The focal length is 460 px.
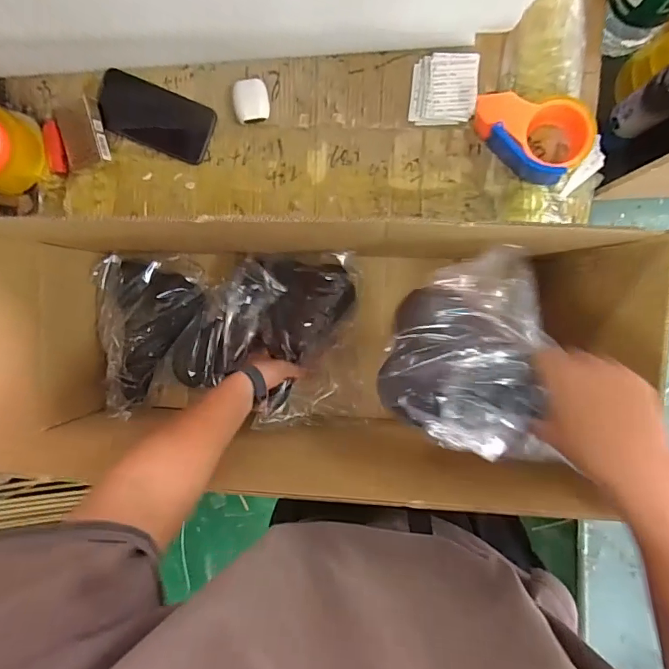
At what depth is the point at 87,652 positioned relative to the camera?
0.22m

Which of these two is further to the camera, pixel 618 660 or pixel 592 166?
pixel 618 660

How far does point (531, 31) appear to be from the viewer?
0.57 metres

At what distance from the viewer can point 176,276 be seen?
2.484 feet

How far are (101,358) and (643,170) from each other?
851mm

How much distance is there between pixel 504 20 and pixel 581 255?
325mm

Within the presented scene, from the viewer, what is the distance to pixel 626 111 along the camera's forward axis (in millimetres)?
594

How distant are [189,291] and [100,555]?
526 millimetres

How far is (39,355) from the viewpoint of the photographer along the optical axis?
0.68 m

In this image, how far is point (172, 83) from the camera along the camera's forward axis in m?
0.64

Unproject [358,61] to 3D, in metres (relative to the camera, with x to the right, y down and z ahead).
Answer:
(0.033, -0.370, 0.623)

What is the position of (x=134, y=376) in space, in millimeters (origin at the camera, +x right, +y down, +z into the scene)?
(-348, 73, 801)

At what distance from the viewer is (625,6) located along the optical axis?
0.57 m

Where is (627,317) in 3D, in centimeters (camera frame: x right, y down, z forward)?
(34.1, -2.0, 53.5)

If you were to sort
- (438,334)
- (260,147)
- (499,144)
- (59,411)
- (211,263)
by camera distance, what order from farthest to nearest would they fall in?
(211,263)
(59,411)
(260,147)
(499,144)
(438,334)

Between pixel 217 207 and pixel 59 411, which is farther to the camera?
pixel 59 411

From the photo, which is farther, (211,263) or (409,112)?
(211,263)

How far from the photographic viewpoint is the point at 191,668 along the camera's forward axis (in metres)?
0.23

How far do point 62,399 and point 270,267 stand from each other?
0.40 meters

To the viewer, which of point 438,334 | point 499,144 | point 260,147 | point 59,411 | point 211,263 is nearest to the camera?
point 438,334

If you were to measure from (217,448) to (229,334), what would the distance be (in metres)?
0.28

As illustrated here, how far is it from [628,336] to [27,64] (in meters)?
0.88

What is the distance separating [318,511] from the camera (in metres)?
0.60
